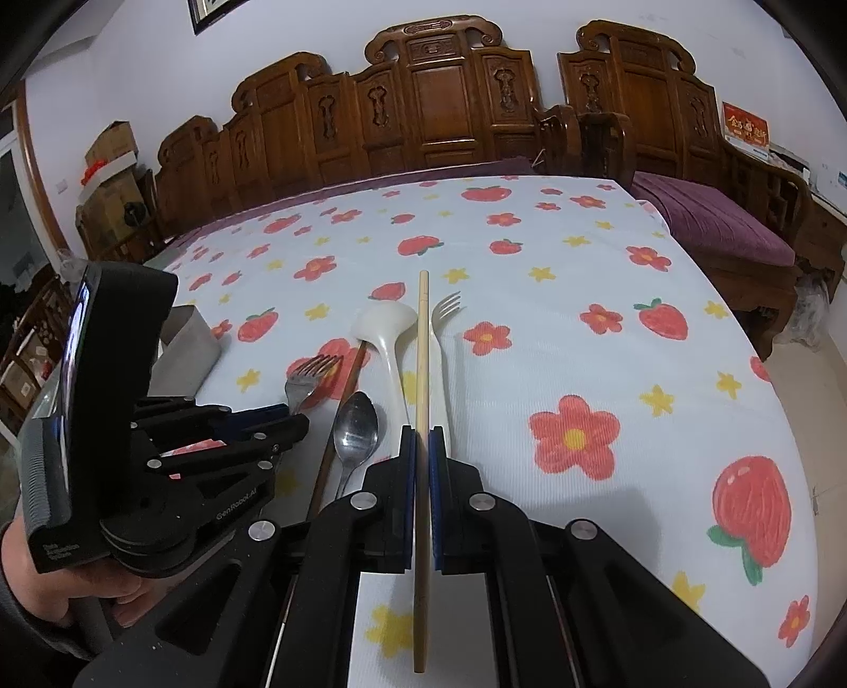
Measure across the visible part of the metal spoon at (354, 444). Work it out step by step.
Actual size ≈ 2.6 cm
Edge pixels: (334, 445), (377, 444)
Size in the image = √((377 − 334)² + (445 − 444)²) = 43 px
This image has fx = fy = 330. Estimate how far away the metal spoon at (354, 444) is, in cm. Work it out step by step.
Distance = focal length × actual size / size in the image = 330 × 2.6 / 43 = 20.0 cm
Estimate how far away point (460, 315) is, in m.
0.26
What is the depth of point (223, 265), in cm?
47.6
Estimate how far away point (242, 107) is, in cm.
101.4
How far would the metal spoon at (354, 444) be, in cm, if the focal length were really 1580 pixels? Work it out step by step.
Distance = focal length × actual size / size in the image = 1580 × 2.6 / 43 = 95.5 cm
